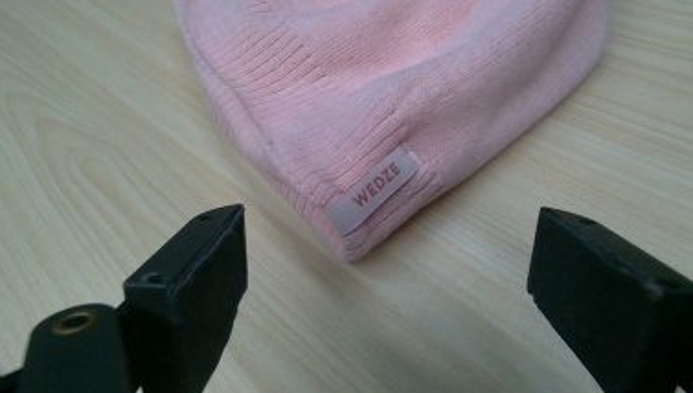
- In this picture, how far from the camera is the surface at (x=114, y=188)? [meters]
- The camera is 0.183 m from the surface at (x=114, y=188).
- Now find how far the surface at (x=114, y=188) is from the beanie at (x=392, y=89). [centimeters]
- Somewhere around 13.5 cm.
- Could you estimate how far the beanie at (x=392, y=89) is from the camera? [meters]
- 0.135 m.
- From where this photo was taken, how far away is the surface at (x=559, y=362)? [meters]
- I'd say 0.116 m.
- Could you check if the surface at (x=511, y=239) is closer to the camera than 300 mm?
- yes
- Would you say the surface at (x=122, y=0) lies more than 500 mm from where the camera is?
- no
